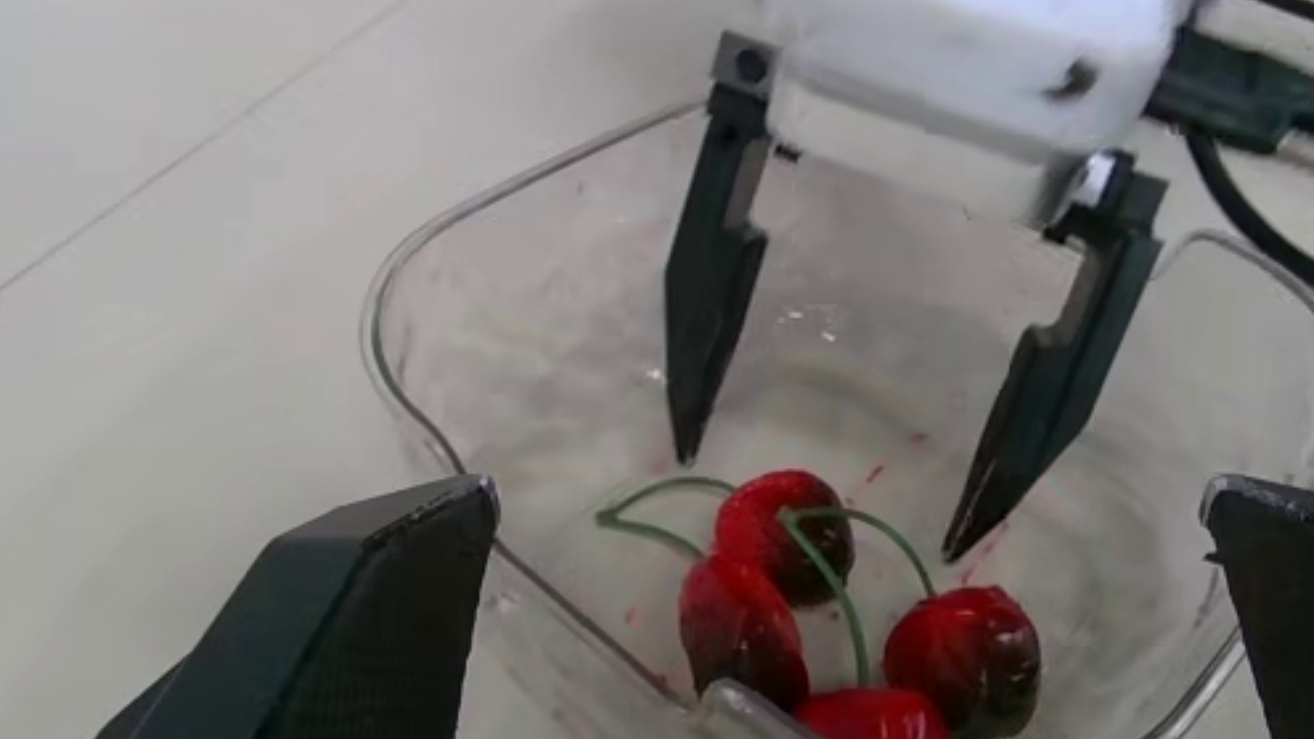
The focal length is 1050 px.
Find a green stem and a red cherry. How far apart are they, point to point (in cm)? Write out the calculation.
Green stem: at (788, 517), depth ~ 21.7 cm
Red cherry: at (962, 644), depth ~ 19.7 cm
Offset in the image plane ~ 4.0 cm
Depth offset = 21.7 - 19.7 = 2.0 cm
Total distance = sqrt(offset in the image plane**2 + depth offset**2) = sqrt(4.0**2 + 2.0**2) = 4.5 cm
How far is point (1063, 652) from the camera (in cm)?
22.8
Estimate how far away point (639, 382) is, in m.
0.27
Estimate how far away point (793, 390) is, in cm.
27.2
